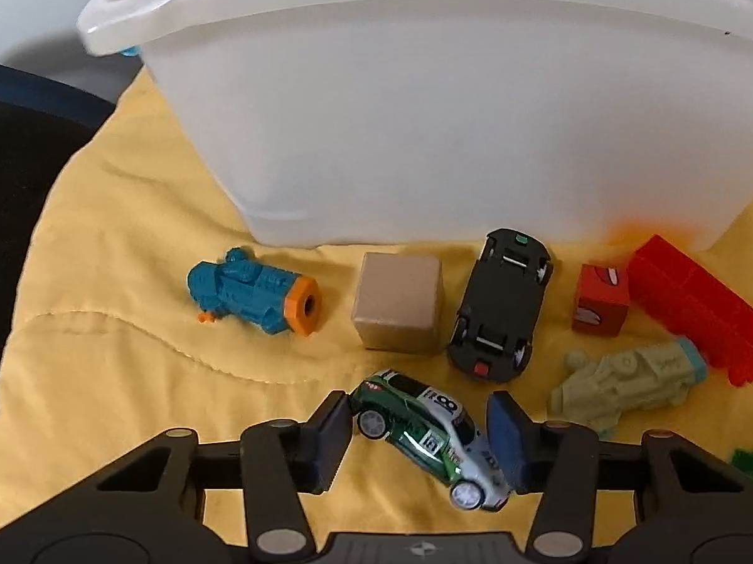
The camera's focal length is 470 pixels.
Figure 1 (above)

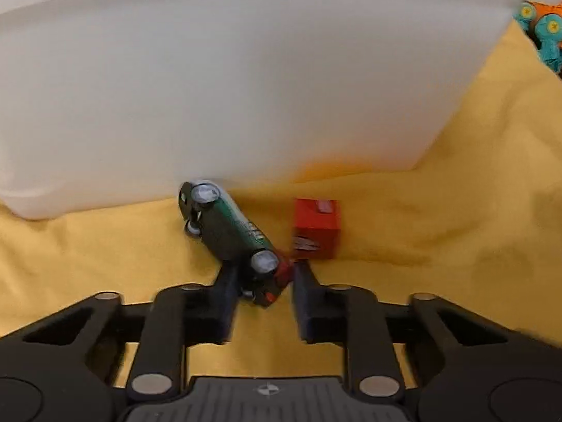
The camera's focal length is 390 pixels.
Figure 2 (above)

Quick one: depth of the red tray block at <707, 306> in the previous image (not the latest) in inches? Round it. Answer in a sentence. The image puts the red tray block at <707, 306> in the previous image (not the latest) at a depth of 7 inches.
